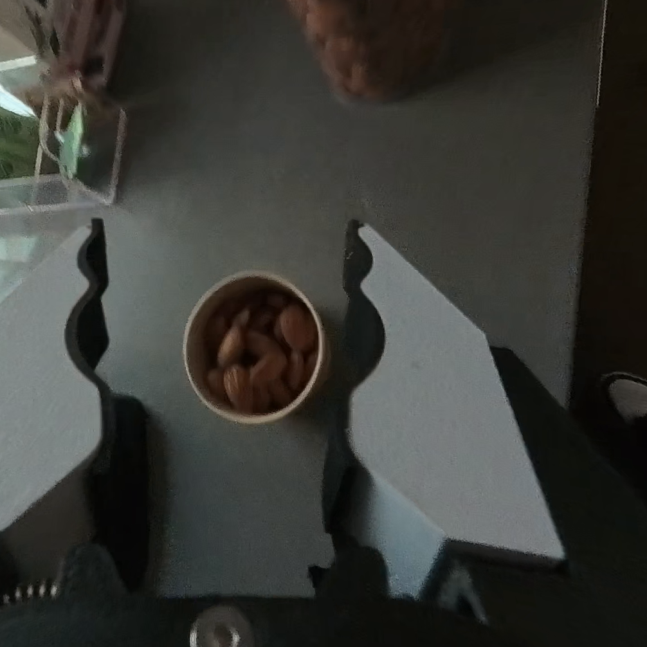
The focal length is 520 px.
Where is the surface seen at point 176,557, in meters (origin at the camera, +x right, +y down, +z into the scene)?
(-0.089, 0.135, 0.303)

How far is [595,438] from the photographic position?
1223mm

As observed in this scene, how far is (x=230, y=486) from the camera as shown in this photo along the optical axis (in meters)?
0.30

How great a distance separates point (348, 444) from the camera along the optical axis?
0.08 metres

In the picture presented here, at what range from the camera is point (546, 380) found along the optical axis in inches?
10.64

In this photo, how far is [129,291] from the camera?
336mm

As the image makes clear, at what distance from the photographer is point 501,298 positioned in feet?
0.92

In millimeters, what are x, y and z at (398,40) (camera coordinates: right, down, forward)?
(35, -143, 262)

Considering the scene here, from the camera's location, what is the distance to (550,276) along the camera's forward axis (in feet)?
0.91

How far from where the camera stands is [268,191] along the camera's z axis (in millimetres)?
320

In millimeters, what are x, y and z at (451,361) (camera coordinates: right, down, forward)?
(20, 6, 94)

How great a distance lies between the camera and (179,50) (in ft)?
1.16
